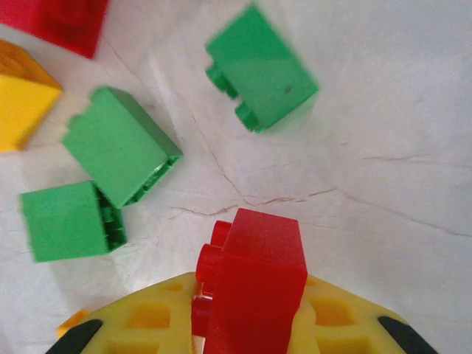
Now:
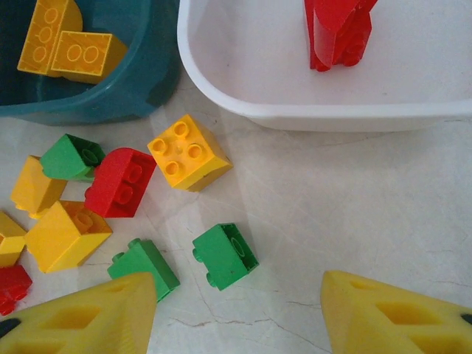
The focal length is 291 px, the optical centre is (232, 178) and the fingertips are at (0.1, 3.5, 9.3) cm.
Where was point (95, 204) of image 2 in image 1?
[10, 14]
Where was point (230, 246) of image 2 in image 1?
[279, 42]
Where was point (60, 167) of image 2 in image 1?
out of view
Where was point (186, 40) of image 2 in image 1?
out of view
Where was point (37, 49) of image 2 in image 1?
out of view
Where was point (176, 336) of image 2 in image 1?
[185, 232]
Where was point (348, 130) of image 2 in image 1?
out of view
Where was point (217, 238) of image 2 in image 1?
[252, 29]
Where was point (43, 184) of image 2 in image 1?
out of view
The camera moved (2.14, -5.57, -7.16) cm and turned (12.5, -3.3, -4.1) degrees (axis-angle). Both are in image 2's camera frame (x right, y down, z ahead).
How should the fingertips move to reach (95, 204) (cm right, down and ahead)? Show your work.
In image 1: (10, 14)
Lens distortion: small
Corrected for the turn = (10, 14) rotated by (-12.5, 3.3, 4.1) degrees = (62, 81)
Shift in y = 81 - 204 = -123 px
Pixels from centre = 81 - 178 = -97 px
Depth = (focal length * move down - pixels from centre * move ahead) / shift = (291 * (-5.57) - (-97) * (-7.16)) / (-123) = (-1620.87 - 694.52) / (-123) = -2315.39 / (-123) = 18.8 cm
Right of the camera = (x - centre x) * depth / focal length = (95 - 232) * 18.8 / 291 = -8.9 cm
Down from the camera = (y - centre y) * depth / focal length = (204 - 178) * 18.8 / 291 = 1.7 cm
From the fingertips = (right, down, depth) - fingertips = (-8.9, 1.7, 18.8) - (0.1, 3.5, 9.3) = (-9.0, -1.8, 9.5) cm
Is that point where the fingertips would close? no
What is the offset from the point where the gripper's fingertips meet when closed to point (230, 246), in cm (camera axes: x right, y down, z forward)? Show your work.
In image 1: (279, 42)
Lens distortion: small
Corrected for the turn = (279, 42) rotated by (-12.5, 3.3, 4.1) degrees = (299, 116)
Shift in y = 116 - 246 = -130 px
Pixels from centre = 116 - 178 = -62 px
Depth = (focal length * move down - pixels from centre * move ahead) / shift = (291 * (-5.57) - (-62) * (-7.16)) / (-130) = (-1620.87 - 443.92) / (-130) = -2064.79 / (-130) = 15.9 cm
Right of the camera = (x - centre x) * depth / focal length = (230 - 232) * 15.9 / 291 = -0.1 cm
Down from the camera = (y - centre y) * depth / focal length = (246 - 178) * 15.9 / 291 = 3.7 cm
From the fingertips = (right, down, depth) - fingertips = (-0.1, 3.7, 15.9) - (0.1, 3.5, 9.3) = (-0.2, 0.2, 6.6) cm
Is that point where the fingertips would close? no
